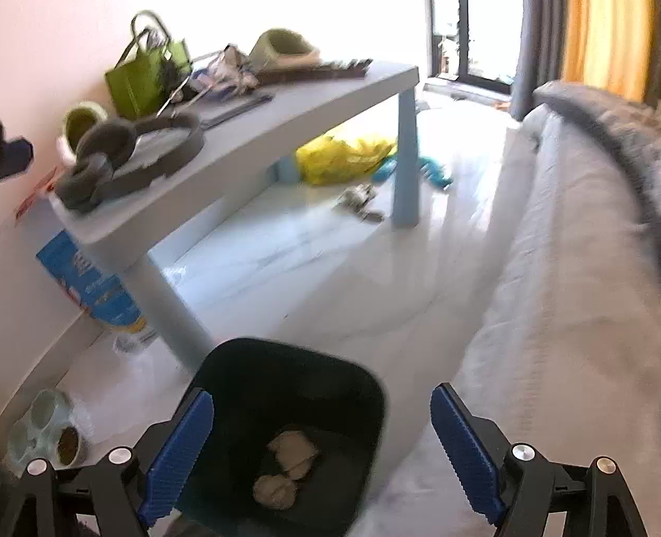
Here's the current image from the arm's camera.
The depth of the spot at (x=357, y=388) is 37 cm.
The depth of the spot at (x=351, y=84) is 49 cm.
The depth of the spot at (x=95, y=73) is 50 cm.
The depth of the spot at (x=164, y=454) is 7 cm.
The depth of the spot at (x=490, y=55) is 161 cm.
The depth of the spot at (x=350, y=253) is 86 cm.
